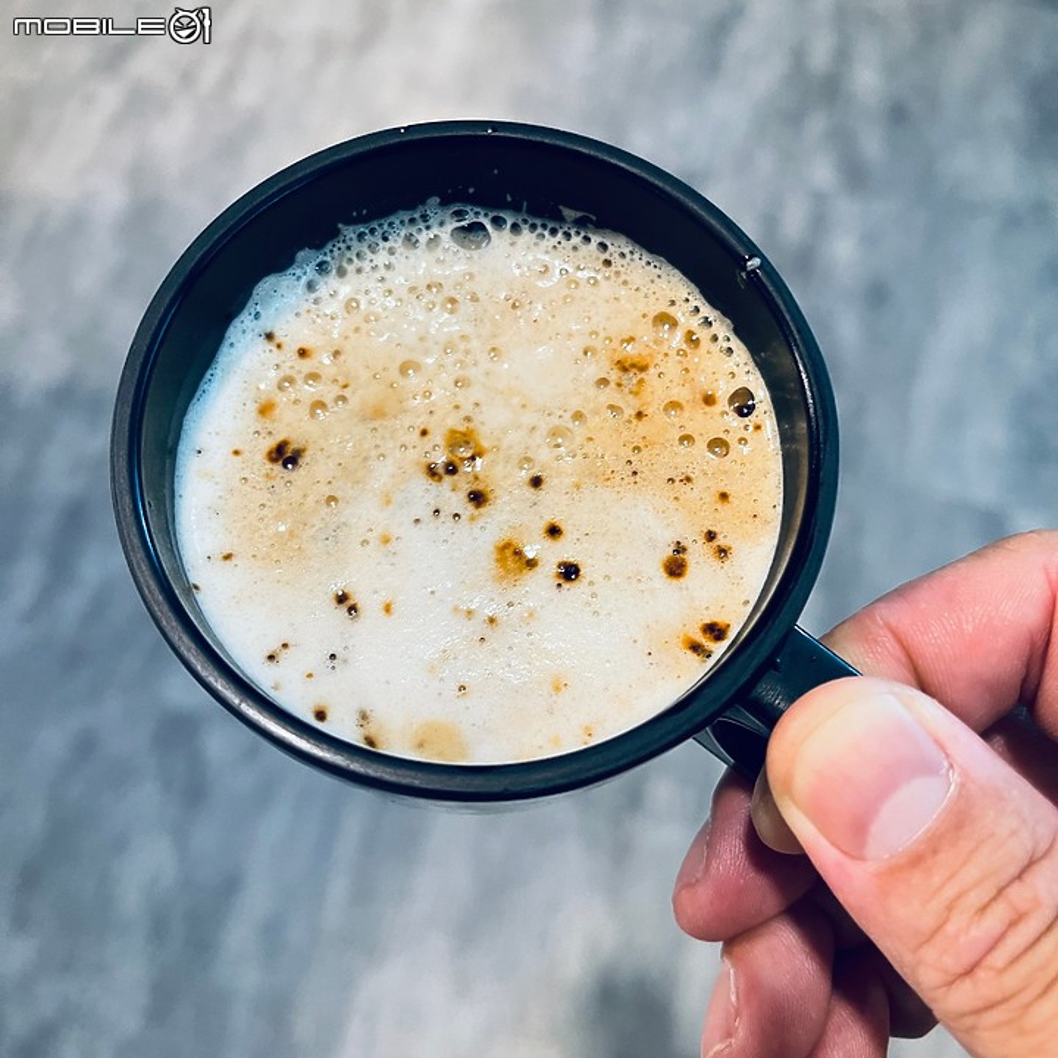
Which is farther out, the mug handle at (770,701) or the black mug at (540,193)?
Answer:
The black mug.
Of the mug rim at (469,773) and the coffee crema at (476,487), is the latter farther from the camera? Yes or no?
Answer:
Yes.
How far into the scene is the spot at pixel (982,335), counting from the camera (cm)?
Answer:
30.1 cm.
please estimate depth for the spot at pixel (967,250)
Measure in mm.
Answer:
307 mm.
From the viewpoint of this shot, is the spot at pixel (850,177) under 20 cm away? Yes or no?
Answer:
No.
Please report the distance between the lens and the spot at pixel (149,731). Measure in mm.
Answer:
270 mm.
